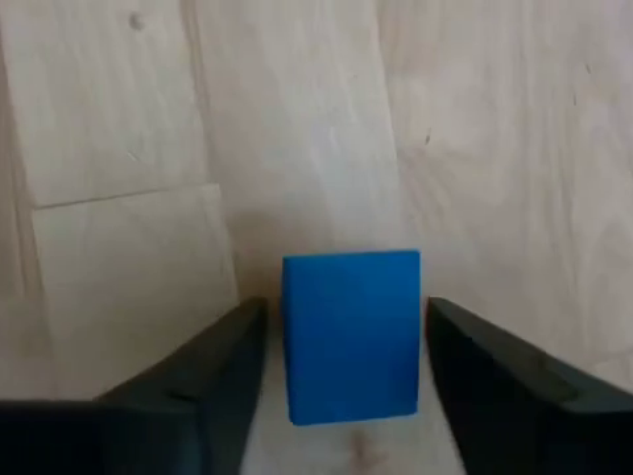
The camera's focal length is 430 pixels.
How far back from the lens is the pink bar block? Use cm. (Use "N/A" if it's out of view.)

N/A

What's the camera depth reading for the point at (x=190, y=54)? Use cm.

10.9

